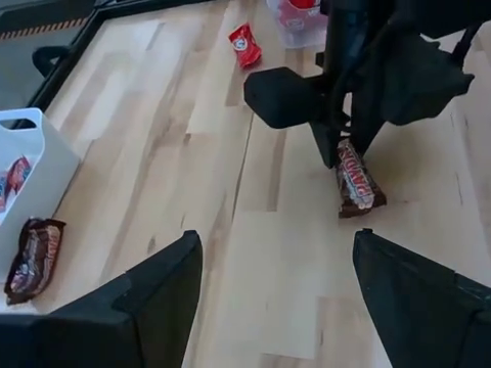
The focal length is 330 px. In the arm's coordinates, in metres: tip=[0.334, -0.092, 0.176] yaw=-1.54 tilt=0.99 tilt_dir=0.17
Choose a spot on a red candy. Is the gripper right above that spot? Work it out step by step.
Red candy: pixel (244, 46)
Spot straight below the gripper: (311, 347)
Error right in the picture ≈ -0.052 m
Error up in the picture ≈ 0.388 m
Picture right, in the arm's axes = (cos(yaw), sin(yaw)) = (cos(-1.54), sin(-1.54)) = (0.031, -1.000)
Picture up, in the arm's axes = (-sin(yaw), cos(yaw)) = (1.000, 0.031)
Move = error right × picture right + error up × picture up = -0.052 × (0.031, -1.000) + 0.388 × (1.000, 0.031) = (0.386, 0.064) m
New position = tip + move = (0.334, -0.092) + (0.386, 0.064) = (0.720, -0.028) m
Distance to move = √(0.386² + 0.064²) = 0.391 m
Lined up (within 0.02 m)? 0.391 ≥ 0.02, so no
